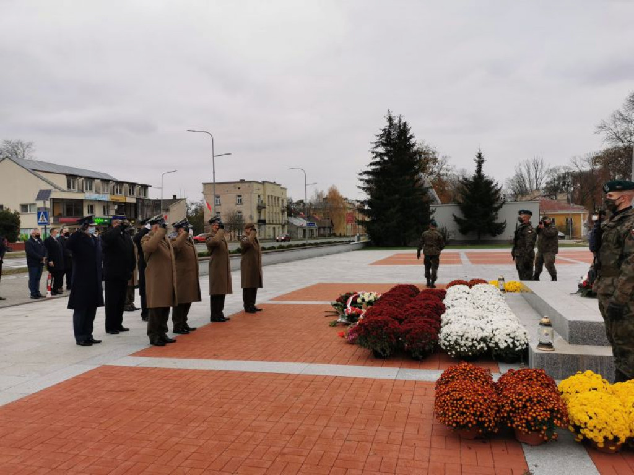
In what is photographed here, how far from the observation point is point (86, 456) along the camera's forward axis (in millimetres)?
3828

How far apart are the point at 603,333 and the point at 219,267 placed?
648cm

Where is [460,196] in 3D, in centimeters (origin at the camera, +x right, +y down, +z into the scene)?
(1540, -434, 5125)

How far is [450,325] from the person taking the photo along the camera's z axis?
20.9 ft

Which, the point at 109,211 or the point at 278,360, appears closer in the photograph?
the point at 278,360

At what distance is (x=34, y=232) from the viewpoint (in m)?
13.7

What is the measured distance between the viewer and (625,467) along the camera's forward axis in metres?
3.43

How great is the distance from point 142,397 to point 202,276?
554 inches

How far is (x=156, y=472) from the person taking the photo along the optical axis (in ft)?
11.6

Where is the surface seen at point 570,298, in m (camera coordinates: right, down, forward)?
(3.88, 0.93, 7.34)

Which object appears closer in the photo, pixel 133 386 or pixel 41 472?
pixel 41 472

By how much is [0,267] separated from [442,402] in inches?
544

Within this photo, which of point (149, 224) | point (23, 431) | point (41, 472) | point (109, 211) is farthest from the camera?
point (109, 211)

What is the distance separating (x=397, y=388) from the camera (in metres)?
5.28

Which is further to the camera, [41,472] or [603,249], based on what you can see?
[603,249]

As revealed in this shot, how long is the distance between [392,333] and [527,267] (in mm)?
7032

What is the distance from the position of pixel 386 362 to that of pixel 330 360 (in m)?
0.75

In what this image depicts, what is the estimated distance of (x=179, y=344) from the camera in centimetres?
764

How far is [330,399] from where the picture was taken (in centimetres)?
496

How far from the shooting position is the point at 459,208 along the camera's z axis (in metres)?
50.8

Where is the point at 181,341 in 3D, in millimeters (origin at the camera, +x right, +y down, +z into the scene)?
(-2231, 1702, 7863)

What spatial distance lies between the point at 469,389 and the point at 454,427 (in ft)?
1.13

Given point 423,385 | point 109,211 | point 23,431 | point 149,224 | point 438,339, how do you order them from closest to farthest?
point 23,431 < point 423,385 < point 438,339 < point 149,224 < point 109,211
